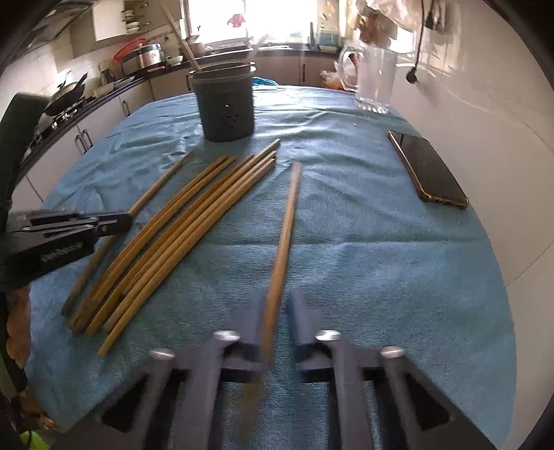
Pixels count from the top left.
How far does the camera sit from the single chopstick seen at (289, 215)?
about 17.5 centimeters
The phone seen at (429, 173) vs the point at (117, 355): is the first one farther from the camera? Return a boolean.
true
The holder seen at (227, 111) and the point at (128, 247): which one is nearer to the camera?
the point at (128, 247)
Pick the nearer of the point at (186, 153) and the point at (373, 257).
the point at (373, 257)
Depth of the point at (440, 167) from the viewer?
about 21.4 centimeters
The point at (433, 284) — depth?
about 13.0 centimeters
